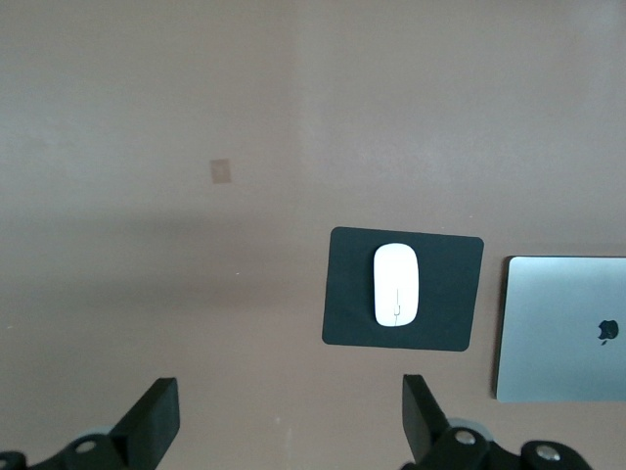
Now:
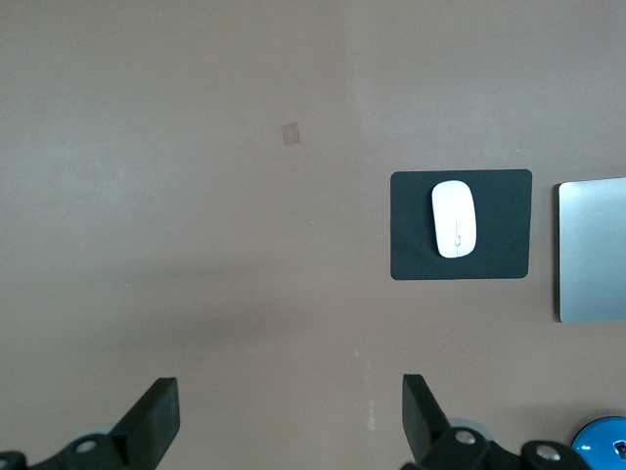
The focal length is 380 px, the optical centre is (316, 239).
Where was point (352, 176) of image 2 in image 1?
[288, 227]
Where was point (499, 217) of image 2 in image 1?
[444, 286]
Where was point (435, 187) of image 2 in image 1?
[379, 248]
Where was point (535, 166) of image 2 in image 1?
[487, 235]
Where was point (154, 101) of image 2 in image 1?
[56, 114]
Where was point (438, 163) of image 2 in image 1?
[385, 221]
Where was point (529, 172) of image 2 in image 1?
[481, 241]
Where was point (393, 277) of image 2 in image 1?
[325, 341]
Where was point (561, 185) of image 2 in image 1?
[513, 258]
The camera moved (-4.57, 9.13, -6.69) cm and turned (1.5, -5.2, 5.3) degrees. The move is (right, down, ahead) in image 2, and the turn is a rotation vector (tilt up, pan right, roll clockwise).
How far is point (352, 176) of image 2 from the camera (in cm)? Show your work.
Same point in image 1: (288, 227)
Lens distortion: small
Corrected for the turn = (288, 227) rotated by (-1.5, 5.2, -5.3) degrees = (322, 238)
Disparity in y = 238 - 176 = 62 px
Pixels from centre = 238 - 239 = -1 px
Depth = (focal length * move down - pixels from centre * move ahead) / disparity = (380 * 9.13 - (-1) * (-6.69)) / 62 = (3469.4 - 6.69) / 62 = 3462.71 / 62 = 55.9 cm
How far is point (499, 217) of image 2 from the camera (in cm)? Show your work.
Same point in image 1: (444, 286)
Lens distortion: small
Corrected for the turn = (444, 286) rotated by (-1.5, 5.2, -5.3) degrees = (489, 284)
Disparity in y = 284 - 217 = 67 px
Pixels from centre = 284 - 239 = 45 px
Depth = (focal length * move down - pixels from centre * move ahead) / disparity = (380 * 9.13 - 45 * (-6.69)) / 67 = (3469.4 - (-301.05)) / 67 = 3770.45 / 67 = 56.3 cm
